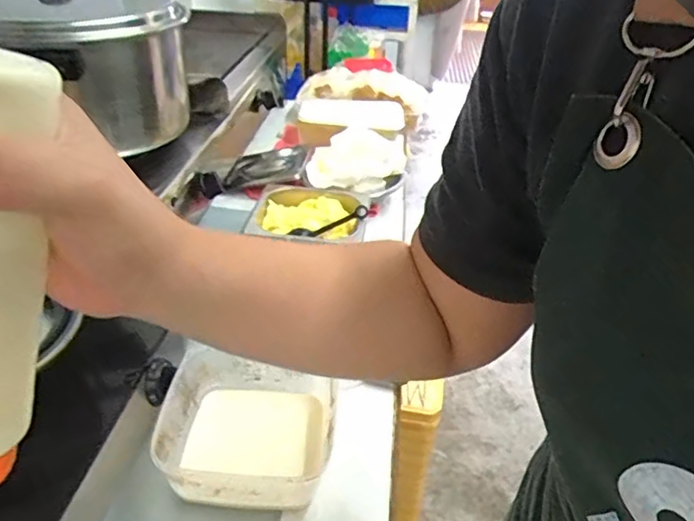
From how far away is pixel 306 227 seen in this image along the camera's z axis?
0.823m

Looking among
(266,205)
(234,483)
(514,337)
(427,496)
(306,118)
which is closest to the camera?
(514,337)

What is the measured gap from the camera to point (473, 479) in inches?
53.05

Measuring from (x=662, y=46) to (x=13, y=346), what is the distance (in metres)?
0.256

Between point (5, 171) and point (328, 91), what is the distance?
1108 millimetres

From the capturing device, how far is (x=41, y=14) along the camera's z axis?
0.595 m

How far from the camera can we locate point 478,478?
134.9 centimetres

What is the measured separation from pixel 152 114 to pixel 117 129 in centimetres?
6.1

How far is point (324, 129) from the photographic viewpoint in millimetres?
1113

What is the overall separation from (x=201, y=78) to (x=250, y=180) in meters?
0.184

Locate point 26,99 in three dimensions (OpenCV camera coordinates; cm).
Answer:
(-10.5, -5.3, 18.6)

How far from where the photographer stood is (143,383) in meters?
0.548

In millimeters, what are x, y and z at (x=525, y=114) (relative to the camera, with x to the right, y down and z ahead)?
(75, -61, 238)

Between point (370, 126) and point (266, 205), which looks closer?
point (266, 205)

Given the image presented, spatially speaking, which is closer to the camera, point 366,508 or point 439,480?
point 366,508

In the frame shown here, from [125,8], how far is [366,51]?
64.5cm

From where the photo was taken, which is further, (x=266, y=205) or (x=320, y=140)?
(x=320, y=140)

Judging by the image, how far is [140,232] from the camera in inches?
8.73

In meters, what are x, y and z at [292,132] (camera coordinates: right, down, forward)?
(-0.115, -0.271, 1.194)

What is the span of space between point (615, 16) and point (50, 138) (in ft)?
0.669

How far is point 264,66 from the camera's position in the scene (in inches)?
46.17

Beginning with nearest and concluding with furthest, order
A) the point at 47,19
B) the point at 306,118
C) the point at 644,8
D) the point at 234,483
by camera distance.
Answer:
the point at 644,8 → the point at 234,483 → the point at 47,19 → the point at 306,118

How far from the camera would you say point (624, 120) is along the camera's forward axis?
0.194 meters
